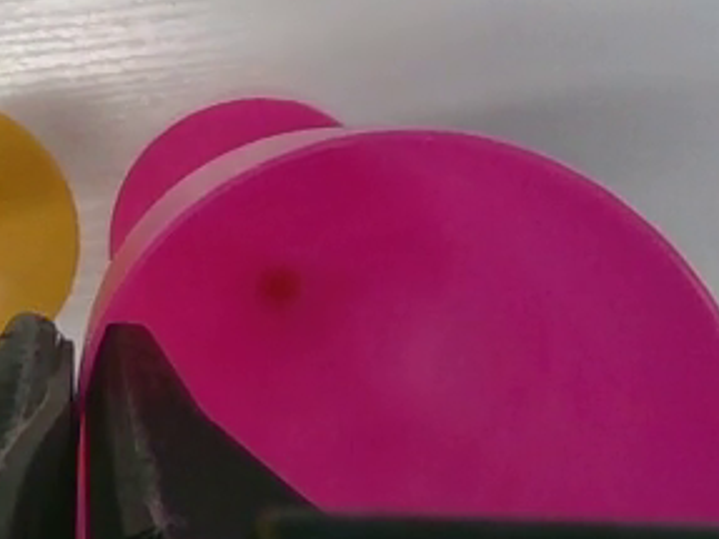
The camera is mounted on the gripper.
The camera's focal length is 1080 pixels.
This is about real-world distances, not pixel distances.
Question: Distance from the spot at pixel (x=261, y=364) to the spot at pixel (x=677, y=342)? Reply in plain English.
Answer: ~5.7 centimeters

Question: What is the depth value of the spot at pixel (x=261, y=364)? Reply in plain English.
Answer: It's about 16.8 centimeters away.

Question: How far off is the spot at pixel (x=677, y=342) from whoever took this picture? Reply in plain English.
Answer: About 15.7 centimeters from the camera.

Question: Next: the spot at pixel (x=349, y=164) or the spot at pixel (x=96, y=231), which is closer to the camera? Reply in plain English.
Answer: Going with the spot at pixel (x=349, y=164).

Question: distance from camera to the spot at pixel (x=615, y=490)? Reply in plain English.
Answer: Its depth is about 16.1 centimeters.

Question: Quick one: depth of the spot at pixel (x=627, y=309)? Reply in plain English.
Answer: 15.9 centimeters.

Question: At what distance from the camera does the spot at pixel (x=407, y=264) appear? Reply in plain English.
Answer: 16.6 centimeters from the camera.

